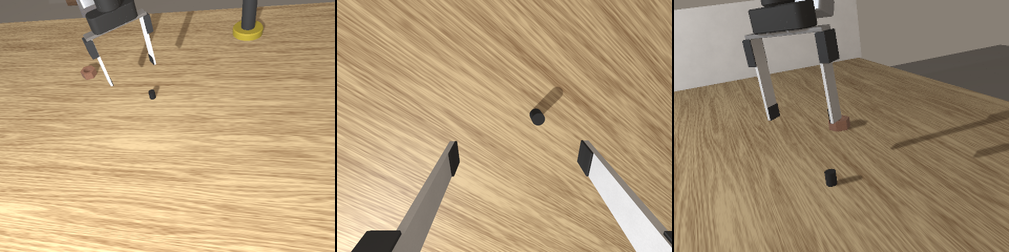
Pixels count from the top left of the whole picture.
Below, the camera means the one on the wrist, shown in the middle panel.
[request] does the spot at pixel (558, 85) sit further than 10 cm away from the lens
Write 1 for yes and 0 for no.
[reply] 1
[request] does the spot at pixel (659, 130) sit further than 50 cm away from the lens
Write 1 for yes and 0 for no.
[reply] 0
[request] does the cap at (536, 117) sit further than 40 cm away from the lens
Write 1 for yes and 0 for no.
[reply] 0
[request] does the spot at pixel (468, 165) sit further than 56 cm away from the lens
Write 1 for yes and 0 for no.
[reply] 0
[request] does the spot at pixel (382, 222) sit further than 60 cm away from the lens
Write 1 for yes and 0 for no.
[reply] 0
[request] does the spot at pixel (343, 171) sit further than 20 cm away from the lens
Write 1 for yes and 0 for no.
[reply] 1
